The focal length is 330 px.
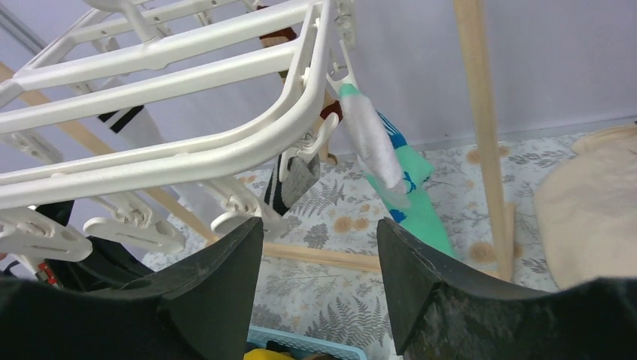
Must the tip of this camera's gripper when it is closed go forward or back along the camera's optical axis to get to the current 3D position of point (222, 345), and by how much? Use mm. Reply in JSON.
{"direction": "back", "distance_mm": 58}

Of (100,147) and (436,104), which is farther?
(436,104)

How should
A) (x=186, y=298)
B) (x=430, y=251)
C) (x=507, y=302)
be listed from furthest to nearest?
(x=430, y=251) > (x=186, y=298) > (x=507, y=302)

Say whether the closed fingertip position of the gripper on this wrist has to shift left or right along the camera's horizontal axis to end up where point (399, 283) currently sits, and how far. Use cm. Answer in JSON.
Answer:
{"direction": "right", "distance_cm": 2.7}

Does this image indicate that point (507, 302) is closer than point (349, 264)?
Yes

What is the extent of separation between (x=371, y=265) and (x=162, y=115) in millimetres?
693

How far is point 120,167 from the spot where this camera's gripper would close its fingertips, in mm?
116

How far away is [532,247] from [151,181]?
1.680ft

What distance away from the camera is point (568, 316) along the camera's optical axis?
39 millimetres

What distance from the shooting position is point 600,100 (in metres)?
0.532

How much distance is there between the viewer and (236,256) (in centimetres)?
10.4

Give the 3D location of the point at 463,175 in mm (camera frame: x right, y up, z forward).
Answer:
(264, 15, 604)

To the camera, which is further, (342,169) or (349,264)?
(342,169)

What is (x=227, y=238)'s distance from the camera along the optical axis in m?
0.113

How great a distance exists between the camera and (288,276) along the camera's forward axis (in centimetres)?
63.9

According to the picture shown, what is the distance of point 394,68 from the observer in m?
0.588

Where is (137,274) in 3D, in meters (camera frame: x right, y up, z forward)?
(-0.176, -0.087, 0.307)

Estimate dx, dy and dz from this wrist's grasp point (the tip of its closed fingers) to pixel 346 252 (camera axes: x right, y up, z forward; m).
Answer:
(0.048, -0.111, 0.464)

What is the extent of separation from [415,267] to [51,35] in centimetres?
99.3

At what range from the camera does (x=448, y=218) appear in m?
0.564

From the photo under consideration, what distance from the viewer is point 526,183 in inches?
21.26

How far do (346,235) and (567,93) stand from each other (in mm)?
454

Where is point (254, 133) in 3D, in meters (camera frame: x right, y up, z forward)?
(-0.034, 0.025, 0.163)

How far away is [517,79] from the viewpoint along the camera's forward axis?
1.779 feet

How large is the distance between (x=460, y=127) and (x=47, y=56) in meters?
0.645

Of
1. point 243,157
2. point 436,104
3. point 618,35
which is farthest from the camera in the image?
point 436,104

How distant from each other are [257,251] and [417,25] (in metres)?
0.506
